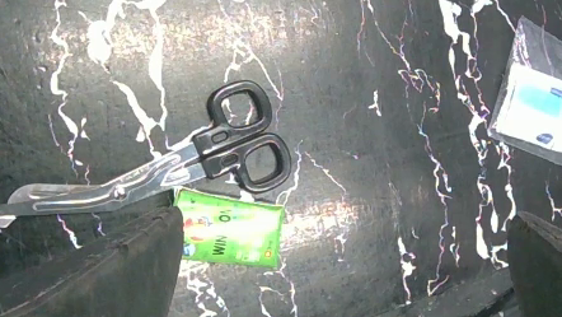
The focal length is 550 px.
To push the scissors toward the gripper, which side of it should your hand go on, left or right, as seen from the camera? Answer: left
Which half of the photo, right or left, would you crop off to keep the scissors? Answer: right
